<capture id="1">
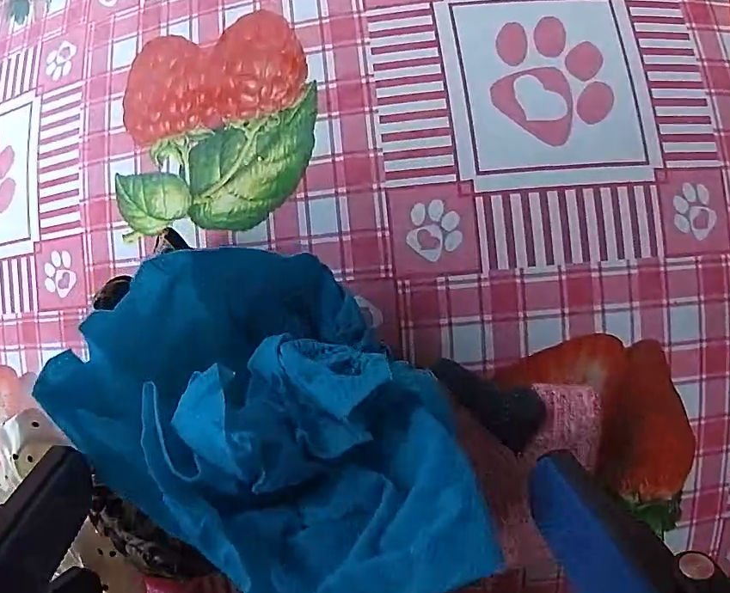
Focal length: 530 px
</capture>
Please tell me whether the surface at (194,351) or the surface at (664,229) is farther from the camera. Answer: the surface at (664,229)
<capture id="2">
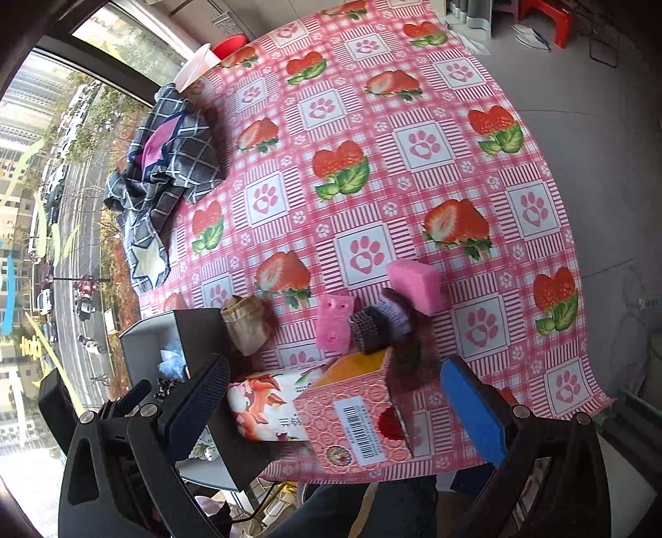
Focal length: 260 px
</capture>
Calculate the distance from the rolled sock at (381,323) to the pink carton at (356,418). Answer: 0.112 m
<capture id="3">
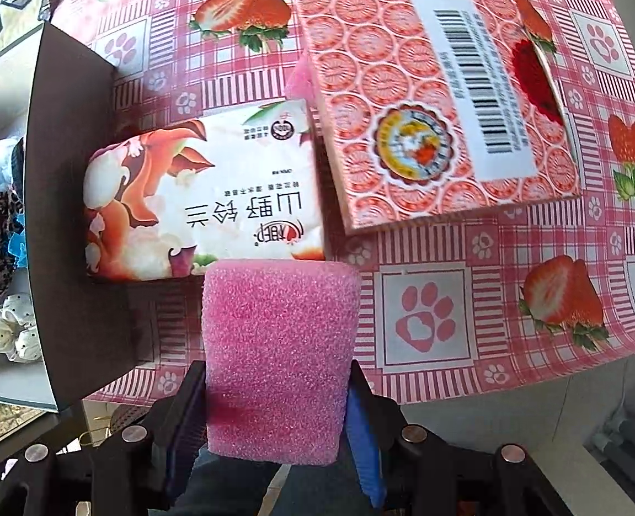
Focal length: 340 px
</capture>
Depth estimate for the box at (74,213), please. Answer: 0.189 m
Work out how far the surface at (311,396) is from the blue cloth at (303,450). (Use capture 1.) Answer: 0.010 m
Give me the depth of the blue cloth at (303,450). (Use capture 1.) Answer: 0.095 m
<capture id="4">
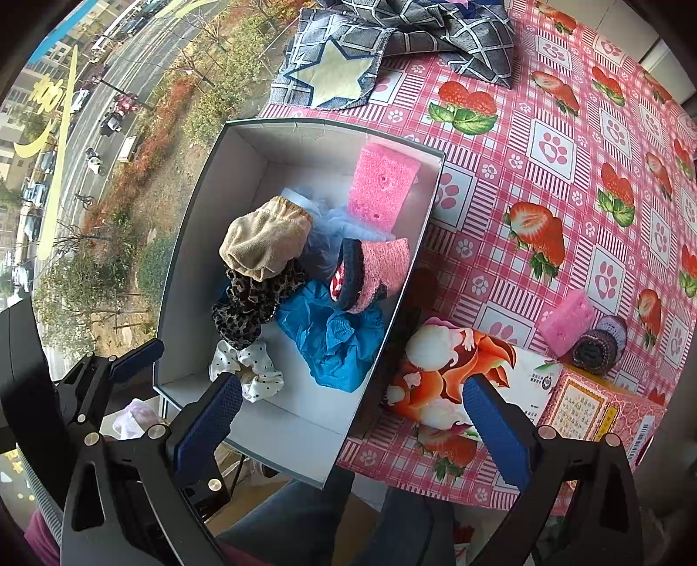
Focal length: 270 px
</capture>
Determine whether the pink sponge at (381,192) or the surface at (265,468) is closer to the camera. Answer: the pink sponge at (381,192)
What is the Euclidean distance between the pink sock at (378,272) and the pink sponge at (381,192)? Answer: 0.066 m
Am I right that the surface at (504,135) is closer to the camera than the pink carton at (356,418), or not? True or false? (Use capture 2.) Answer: false
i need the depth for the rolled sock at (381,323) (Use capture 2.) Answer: 0.257 m
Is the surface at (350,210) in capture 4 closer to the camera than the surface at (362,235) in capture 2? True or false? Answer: true
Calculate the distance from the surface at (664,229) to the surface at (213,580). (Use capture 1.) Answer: 0.208 m
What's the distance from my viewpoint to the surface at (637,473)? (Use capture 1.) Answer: 0.159 m
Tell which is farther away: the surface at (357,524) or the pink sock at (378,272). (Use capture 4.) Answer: the surface at (357,524)
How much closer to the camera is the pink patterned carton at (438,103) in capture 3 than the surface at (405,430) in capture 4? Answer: 0.188 m
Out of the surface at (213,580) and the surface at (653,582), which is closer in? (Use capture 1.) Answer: the surface at (653,582)
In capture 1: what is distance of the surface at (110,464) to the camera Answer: 0.102 m
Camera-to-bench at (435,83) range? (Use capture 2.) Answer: 0.285 m
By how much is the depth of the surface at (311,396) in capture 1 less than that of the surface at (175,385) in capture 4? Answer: 0.141 m
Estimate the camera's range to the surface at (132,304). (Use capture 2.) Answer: 2.207 m
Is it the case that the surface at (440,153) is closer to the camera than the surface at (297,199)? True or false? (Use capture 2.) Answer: true
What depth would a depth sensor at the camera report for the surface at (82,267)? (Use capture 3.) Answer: 0.194 m
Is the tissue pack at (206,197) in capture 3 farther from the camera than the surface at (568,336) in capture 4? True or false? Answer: false
